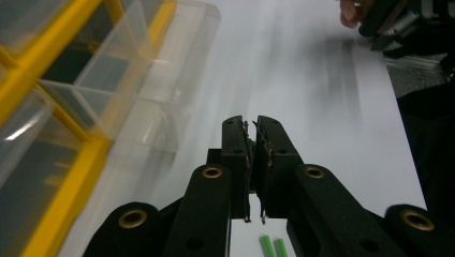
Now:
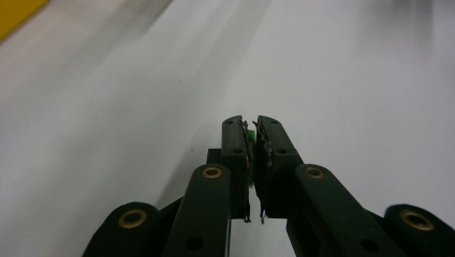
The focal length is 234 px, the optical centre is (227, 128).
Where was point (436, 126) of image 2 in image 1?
[373, 180]
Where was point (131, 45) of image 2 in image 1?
[166, 179]
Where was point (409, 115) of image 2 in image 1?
[354, 176]
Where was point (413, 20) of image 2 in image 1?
[345, 97]
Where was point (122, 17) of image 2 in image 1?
[154, 158]
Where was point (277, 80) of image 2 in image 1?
hidden
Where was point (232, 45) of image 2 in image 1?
hidden
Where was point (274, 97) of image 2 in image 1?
hidden
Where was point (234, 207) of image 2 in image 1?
on the gripper
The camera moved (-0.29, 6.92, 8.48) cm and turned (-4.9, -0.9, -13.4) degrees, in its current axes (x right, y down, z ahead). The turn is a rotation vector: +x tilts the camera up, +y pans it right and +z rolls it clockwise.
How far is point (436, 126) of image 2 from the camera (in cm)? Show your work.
Match in image 1: (373, 180)
Lens distortion: small
With the camera's turn undone = (373, 180) rotated by (4.9, 0.9, 13.4) degrees = (361, 192)
Parallax in x = 361 - 436 = -75 px
Pixels from centre = 361 - 227 = 134 px
Depth = (focal length * move right - pixels from centre * move ahead) / parallax = (234 * (-0.29) - 134 * 8.48) / (-75) = (-67.86 - 1136.32) / (-75) = -1204.18 / (-75) = 16.1 cm
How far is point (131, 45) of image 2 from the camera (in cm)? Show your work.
Match in image 1: (166, 179)
Lens distortion: small
With the camera's turn undone = (166, 179) rotated by (4.9, 0.9, 13.4) degrees = (163, 144)
Parallax in y = 144 - 45 = 99 px
Pixels from centre = 144 - 128 = 16 px
Depth = (focal length * move down - pixels from centre * move ahead) / parallax = (234 * 6.92 - 16 * 8.48) / 99 = (1619.28 - 135.68) / 99 = 1483.6 / 99 = 15.0 cm
